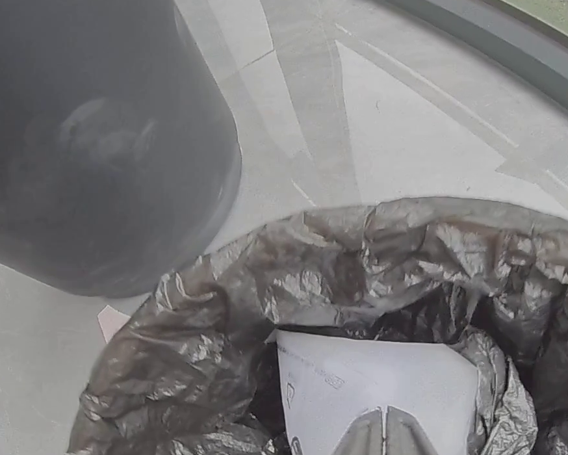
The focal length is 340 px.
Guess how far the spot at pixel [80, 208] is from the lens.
Depth: 26.2 cm.
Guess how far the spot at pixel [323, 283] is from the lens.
Depth: 11.6 cm.
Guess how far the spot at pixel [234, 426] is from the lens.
Depth: 14.4 cm.
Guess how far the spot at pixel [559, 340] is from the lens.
Depth: 8.7 cm.
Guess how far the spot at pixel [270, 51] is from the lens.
Depth: 55.8 cm.
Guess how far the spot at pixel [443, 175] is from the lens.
Depth: 36.1 cm.
